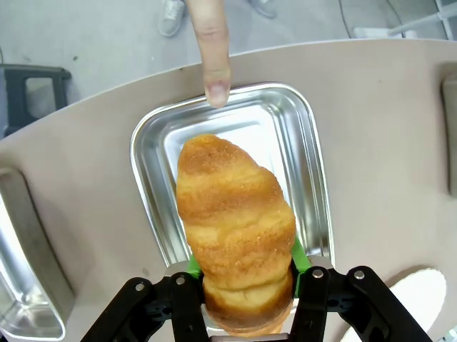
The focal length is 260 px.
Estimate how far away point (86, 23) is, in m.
0.963
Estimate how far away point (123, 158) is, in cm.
21.4
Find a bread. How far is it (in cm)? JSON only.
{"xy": [238, 219], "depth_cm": 10.3}
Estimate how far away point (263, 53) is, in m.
0.209
